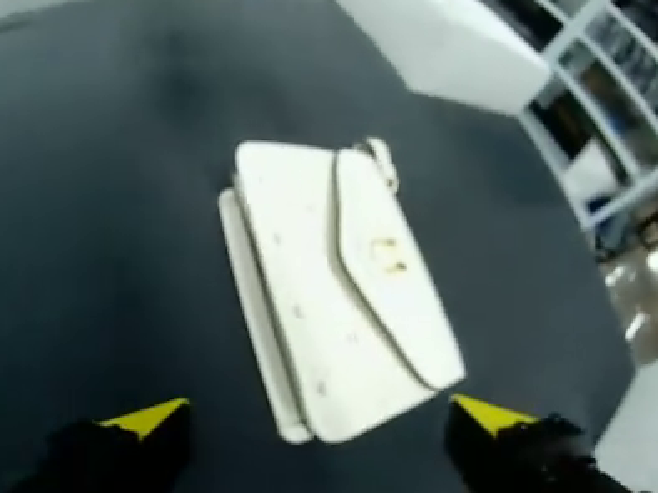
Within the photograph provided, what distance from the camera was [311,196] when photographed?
0.790 feet

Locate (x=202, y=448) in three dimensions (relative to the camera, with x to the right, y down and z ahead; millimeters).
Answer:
(-78, 125, 185)

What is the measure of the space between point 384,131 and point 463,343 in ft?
0.860

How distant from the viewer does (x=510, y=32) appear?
21.58 inches

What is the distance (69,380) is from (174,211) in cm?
14.8

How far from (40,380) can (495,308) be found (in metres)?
0.411

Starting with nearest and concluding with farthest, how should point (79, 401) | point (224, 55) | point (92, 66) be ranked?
point (79, 401) → point (92, 66) → point (224, 55)

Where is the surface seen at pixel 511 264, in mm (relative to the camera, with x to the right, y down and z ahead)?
(226, 20, 398)

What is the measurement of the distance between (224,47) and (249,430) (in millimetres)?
427

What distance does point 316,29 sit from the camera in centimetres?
50.5

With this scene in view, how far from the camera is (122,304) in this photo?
0.208 metres

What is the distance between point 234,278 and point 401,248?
12.3cm

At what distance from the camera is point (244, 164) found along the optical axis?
0.228 m

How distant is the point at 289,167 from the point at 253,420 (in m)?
0.173

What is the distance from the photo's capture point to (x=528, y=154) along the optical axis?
1.937 ft

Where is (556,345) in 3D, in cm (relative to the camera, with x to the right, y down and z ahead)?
(29.2, 12.0, 37.2)

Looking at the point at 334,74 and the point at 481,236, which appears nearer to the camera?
the point at 481,236

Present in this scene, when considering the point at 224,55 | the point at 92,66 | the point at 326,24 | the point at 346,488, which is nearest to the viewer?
the point at 346,488

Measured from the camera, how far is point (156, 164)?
0.887 feet

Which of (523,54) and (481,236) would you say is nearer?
(481,236)

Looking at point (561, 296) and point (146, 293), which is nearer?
point (146, 293)

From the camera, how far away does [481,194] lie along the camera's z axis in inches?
17.34

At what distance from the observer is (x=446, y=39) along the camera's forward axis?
424mm
